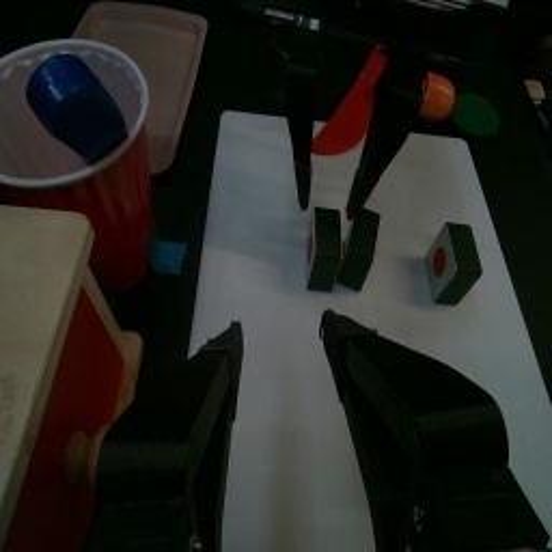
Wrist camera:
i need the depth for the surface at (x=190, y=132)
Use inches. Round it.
13 in
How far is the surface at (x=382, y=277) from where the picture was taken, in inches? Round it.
11 in
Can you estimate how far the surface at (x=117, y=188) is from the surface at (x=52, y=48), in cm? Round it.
9 cm
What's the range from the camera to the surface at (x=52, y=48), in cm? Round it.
20 cm
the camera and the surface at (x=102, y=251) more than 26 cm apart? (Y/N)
N
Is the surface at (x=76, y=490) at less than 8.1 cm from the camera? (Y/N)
N
